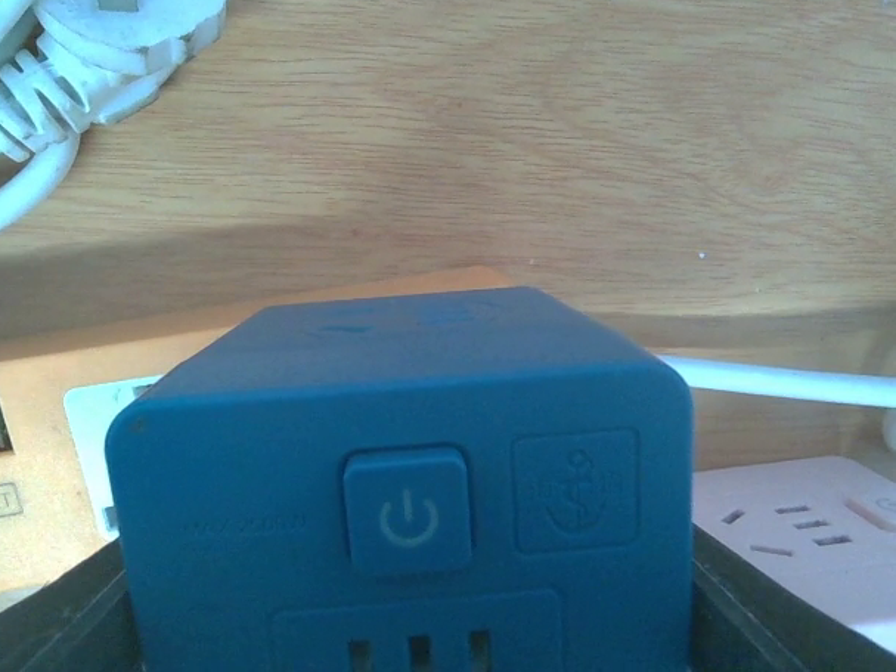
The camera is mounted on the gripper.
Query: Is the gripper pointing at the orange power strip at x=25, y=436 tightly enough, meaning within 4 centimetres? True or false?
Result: False
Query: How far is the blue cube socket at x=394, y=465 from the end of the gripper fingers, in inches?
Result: 1.6 inches
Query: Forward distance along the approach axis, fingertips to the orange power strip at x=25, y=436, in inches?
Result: 0.8 inches
